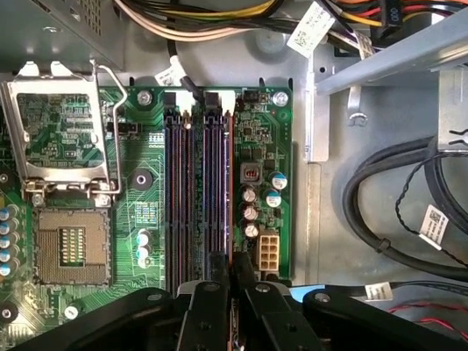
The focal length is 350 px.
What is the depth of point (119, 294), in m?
0.191
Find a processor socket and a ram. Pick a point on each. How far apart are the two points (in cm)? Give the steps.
Processor socket: at (74, 244), depth ≈ 18.7 cm
Ram: at (229, 188), depth ≈ 17.1 cm
Gap in the image plane ≈ 8.9 cm
Depth gap = 18.7 - 17.1 = 1.6 cm
Total distance = sqrt(gap in the image plane^2 + depth gap^2) = sqrt(8.9^2 + 1.6^2) = 9.0 cm
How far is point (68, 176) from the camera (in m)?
0.181
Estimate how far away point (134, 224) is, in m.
0.188
